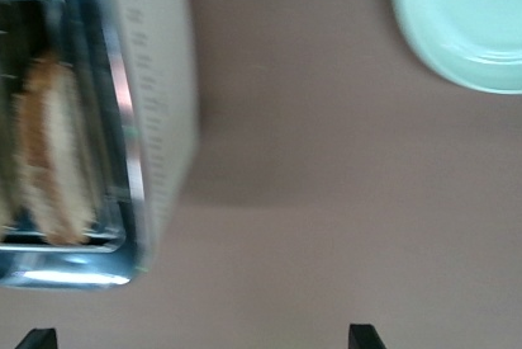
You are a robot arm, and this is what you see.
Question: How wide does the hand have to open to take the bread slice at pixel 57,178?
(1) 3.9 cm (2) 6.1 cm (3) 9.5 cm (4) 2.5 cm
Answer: (1)

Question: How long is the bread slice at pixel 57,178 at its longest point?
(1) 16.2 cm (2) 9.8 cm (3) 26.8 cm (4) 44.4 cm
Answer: (2)

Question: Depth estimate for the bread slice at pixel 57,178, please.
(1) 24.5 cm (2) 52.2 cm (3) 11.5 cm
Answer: (1)

